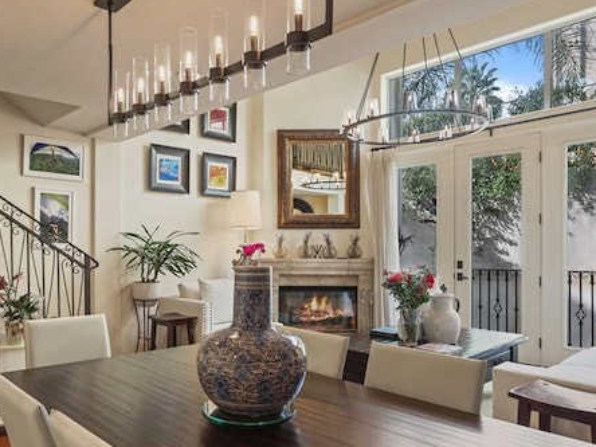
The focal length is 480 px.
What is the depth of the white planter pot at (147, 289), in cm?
516.0
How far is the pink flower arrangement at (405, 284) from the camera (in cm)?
333.6
